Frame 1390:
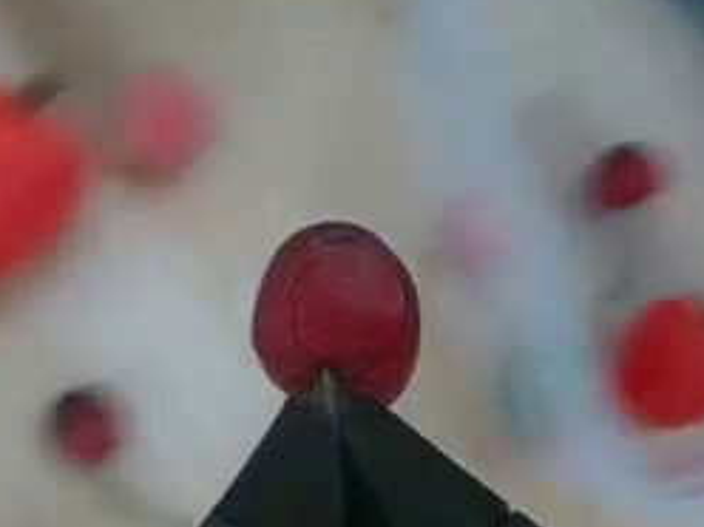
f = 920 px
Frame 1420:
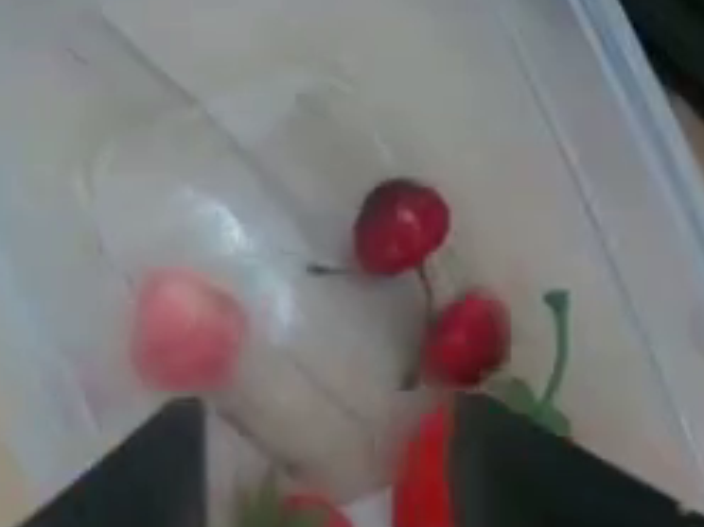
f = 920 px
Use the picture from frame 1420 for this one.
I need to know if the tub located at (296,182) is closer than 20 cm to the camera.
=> No
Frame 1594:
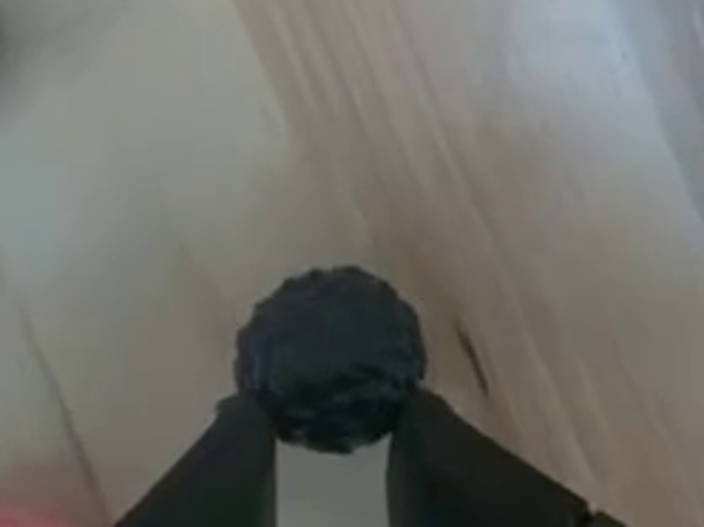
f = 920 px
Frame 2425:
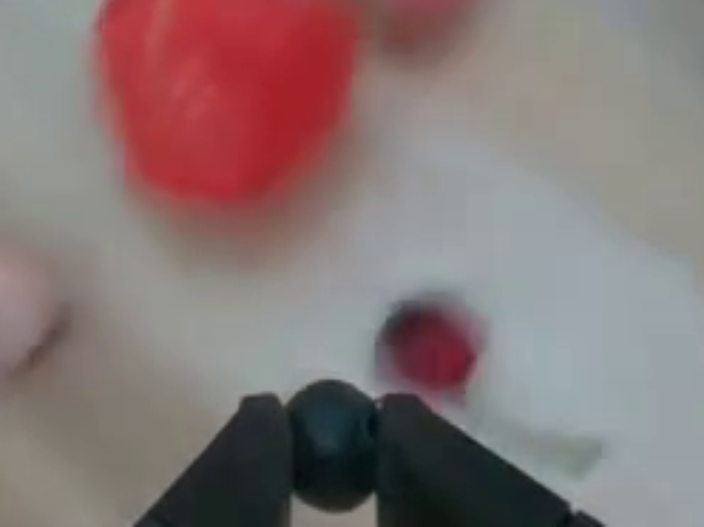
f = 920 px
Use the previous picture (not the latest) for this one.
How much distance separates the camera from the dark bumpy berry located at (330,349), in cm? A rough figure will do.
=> 11 cm
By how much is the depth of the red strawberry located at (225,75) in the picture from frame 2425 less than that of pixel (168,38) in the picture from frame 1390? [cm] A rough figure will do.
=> 12 cm
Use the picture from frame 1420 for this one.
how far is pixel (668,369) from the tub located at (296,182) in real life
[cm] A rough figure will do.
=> 11 cm
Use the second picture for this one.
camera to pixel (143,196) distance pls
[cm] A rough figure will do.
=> 23 cm
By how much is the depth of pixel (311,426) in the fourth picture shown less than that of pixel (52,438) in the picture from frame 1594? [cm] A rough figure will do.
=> 2 cm
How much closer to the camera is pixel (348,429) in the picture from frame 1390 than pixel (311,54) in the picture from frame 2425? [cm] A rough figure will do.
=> 10 cm
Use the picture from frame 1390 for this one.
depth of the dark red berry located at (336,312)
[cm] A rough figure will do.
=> 12 cm
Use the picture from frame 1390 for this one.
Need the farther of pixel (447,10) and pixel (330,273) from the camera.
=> Pixel (447,10)
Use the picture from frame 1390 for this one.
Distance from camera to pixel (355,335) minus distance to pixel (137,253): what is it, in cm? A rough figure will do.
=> -16 cm
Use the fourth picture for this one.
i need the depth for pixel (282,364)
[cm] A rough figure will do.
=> 22 cm
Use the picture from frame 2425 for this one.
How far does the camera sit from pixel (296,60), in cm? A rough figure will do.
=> 19 cm
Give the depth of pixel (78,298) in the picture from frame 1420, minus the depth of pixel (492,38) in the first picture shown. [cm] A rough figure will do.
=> -12 cm
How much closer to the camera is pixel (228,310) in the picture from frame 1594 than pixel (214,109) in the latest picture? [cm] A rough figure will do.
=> 7 cm
